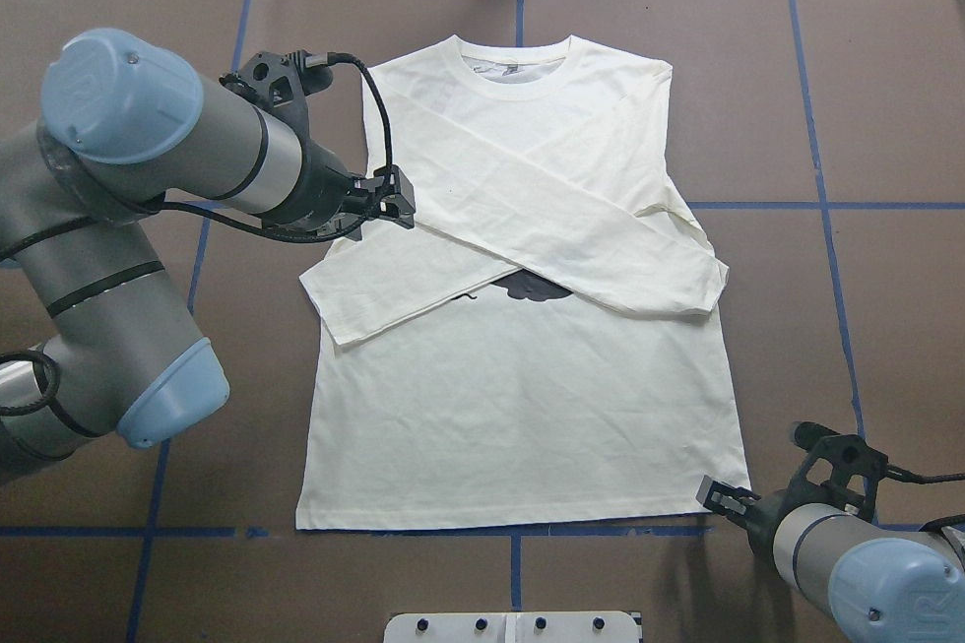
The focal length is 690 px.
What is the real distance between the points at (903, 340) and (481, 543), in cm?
55.7
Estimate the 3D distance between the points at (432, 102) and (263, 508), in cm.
55.5
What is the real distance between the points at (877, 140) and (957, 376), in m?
0.33
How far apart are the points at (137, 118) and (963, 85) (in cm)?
103.7
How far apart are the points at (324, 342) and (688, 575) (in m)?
0.49
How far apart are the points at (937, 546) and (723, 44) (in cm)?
74.3
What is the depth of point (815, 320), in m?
0.85
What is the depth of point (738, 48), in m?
0.99
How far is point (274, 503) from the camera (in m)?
0.76
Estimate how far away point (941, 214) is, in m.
0.90
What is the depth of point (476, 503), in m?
0.76
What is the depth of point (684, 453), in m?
0.79
